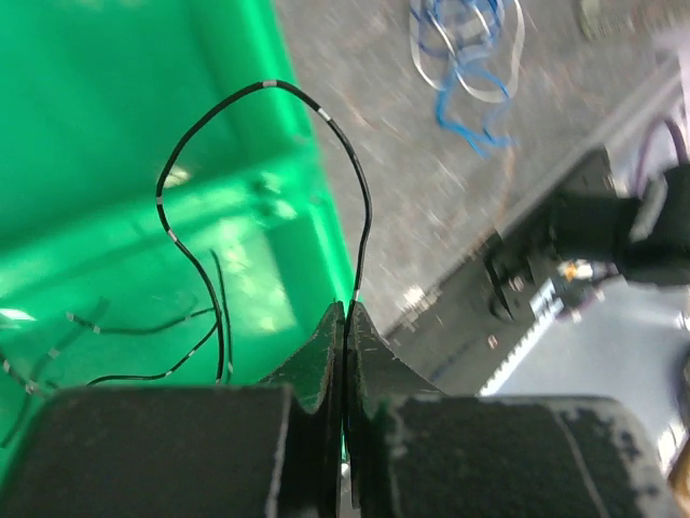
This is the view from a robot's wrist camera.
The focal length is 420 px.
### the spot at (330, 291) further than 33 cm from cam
No.

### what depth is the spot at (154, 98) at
20.0 cm.

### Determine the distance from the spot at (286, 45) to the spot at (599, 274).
39.6 cm.

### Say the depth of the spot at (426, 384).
8.2 cm.

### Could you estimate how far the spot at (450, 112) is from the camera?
31.2 cm.

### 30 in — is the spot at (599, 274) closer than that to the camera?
Yes.

